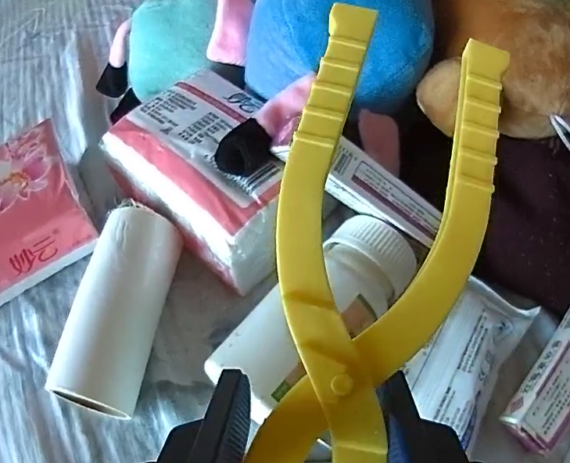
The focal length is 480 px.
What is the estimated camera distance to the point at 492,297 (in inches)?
8.71

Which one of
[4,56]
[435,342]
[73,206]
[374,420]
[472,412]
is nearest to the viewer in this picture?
[374,420]

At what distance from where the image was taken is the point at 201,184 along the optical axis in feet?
0.732

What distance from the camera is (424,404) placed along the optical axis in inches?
7.66

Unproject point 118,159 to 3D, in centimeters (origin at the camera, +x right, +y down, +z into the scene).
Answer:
(-9.2, -4.0, 25.3)

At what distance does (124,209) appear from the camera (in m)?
0.237

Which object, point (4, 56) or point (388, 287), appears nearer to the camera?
point (388, 287)

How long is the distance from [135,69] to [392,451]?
29.2 centimetres

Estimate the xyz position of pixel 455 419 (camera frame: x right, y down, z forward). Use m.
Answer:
(0.073, 0.081, 0.187)

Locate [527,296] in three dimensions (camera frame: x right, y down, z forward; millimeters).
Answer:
(125, 32, 227)

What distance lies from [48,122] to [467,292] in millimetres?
266

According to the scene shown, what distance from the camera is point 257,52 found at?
0.775ft

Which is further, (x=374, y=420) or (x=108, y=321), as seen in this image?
(x=108, y=321)

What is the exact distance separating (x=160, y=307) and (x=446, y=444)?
0.174 meters

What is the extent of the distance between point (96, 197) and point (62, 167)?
50 millimetres

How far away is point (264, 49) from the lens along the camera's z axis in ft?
0.750

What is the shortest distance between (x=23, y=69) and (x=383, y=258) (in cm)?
39.0

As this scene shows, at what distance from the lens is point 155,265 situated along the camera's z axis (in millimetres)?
230

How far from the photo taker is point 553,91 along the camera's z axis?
0.210m

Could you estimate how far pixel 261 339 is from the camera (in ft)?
0.618

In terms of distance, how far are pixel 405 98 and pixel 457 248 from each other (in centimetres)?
14.7

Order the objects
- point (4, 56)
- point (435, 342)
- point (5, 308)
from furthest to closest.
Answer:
point (4, 56), point (5, 308), point (435, 342)

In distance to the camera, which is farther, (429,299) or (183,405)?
(183,405)
